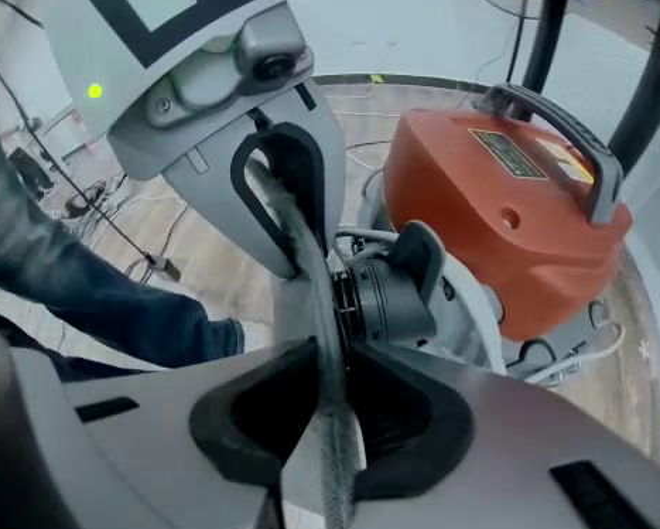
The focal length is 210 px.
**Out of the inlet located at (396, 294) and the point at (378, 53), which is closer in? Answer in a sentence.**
Measured from the camera, the closer of the inlet located at (396, 294) and the point at (378, 53) is the inlet located at (396, 294).

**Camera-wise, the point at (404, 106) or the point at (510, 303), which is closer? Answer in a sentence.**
Measured from the camera, the closer of the point at (404, 106) and the point at (510, 303) is the point at (510, 303).

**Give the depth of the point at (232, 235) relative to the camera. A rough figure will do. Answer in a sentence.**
Relative to the camera, the point at (232, 235) sits at a depth of 4 inches.

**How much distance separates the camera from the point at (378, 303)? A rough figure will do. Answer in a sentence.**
From the lens, the point at (378, 303) is about 5 inches away.

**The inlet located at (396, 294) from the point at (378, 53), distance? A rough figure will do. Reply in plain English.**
Straight-line distance, the inlet located at (396, 294) to the point at (378, 53): 74 inches.

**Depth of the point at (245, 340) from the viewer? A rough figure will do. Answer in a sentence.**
Along the camera's viewing axis, the point at (245, 340) is 18 inches out.

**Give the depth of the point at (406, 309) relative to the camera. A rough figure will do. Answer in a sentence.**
The estimated depth of the point at (406, 309) from the camera is 5 inches.

